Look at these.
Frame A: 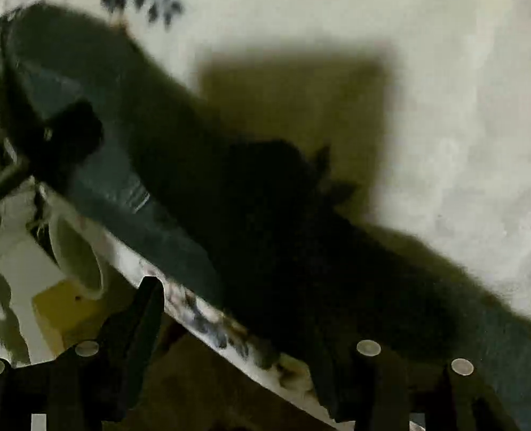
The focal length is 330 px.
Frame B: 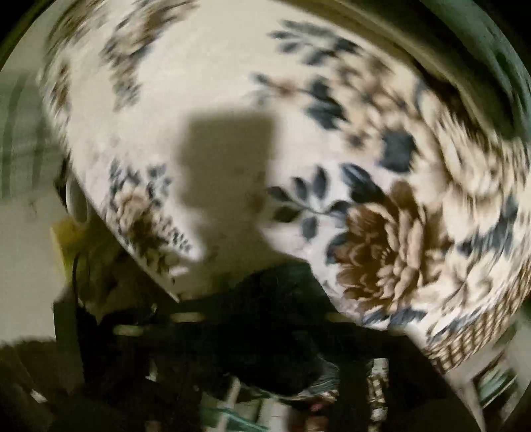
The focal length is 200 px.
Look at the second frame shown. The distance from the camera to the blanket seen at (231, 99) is 169 mm.
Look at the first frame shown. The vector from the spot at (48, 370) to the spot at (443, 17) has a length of 158 mm.
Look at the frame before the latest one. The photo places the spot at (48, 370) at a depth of 66 mm.
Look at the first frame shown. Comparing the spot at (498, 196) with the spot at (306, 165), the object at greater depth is the spot at (306, 165).
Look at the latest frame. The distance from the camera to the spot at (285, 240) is 203 mm.
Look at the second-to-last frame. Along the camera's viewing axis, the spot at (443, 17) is 82 mm out.
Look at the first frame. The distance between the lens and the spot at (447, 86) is 91 mm.
